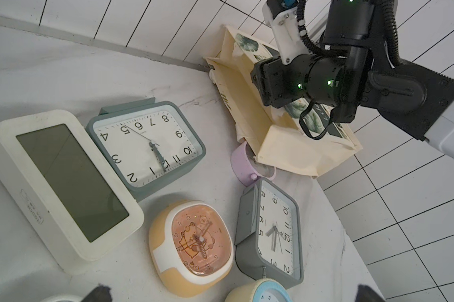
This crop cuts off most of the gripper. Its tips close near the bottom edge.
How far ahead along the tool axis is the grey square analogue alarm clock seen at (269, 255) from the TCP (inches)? 8.4 inches
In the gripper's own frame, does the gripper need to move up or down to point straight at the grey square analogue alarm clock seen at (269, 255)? Down
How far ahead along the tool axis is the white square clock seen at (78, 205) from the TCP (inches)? 5.0 inches
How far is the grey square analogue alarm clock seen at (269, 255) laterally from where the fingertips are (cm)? 6.2 centimeters to the right
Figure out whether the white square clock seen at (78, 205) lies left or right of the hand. Left
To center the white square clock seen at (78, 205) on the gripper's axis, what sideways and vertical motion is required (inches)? 5.1 inches to the left, 2.5 inches down
